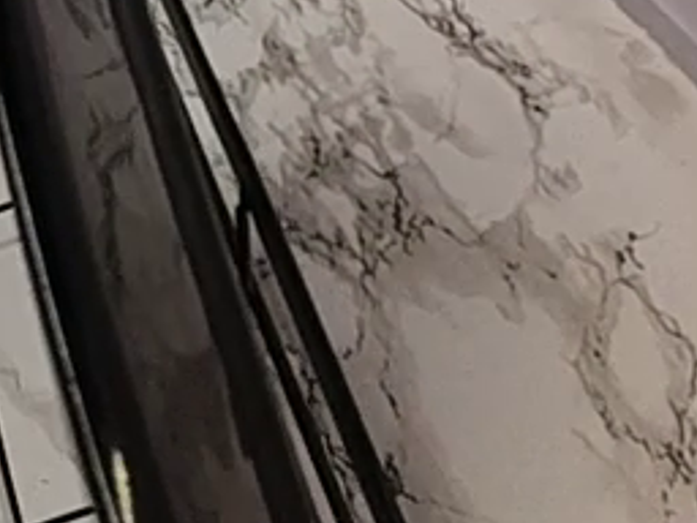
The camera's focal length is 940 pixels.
Q1. What depth would a depth sensor at the camera report for point (480, 34)?
(a) 38.2 centimeters (b) 56.3 centimeters
A1. (a) 38.2 centimeters

Q2. Who's farther from the camera here, point (581, 281) or point (208, 50)?
(a) point (581, 281) (b) point (208, 50)
A2. (b) point (208, 50)

Q3. depth of point (543, 183)
(a) 74.3 centimeters (b) 34.4 centimeters
A3. (b) 34.4 centimeters

Q4. please estimate depth for point (349, 189)
(a) 34.4 centimeters (b) 61.0 centimeters (c) 19.4 centimeters (d) 10.9 centimeters
A4. (a) 34.4 centimeters

